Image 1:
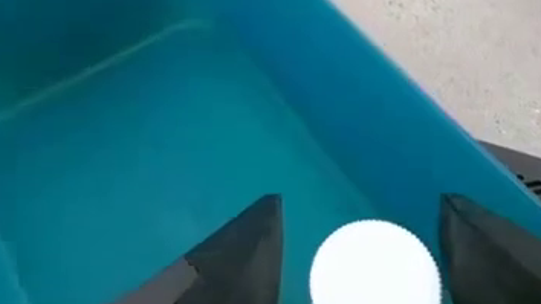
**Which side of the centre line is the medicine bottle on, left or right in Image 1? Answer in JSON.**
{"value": "right"}

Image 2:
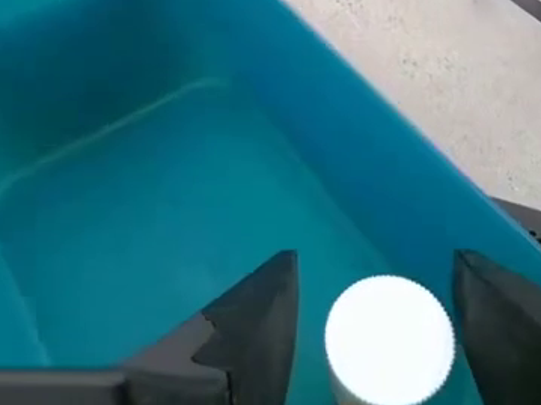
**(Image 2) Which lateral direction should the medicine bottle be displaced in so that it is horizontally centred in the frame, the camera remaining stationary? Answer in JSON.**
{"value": "left"}

